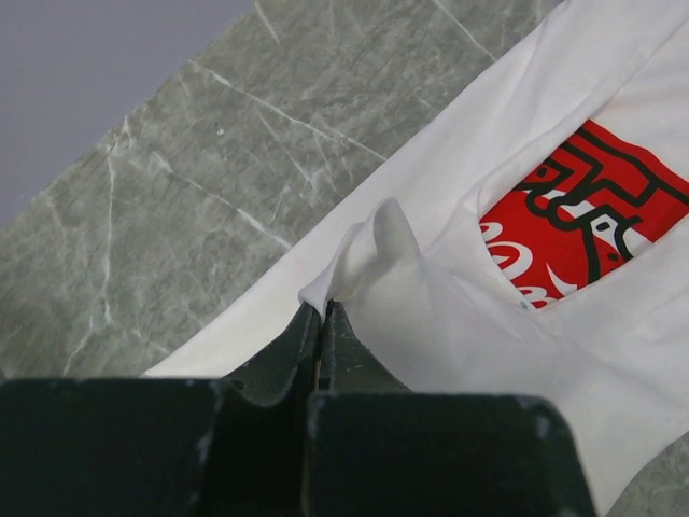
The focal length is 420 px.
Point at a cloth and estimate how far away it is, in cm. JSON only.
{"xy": [571, 75], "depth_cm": 33.7}
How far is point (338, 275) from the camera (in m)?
0.148
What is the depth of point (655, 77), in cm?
33.4
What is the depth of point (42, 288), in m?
0.369
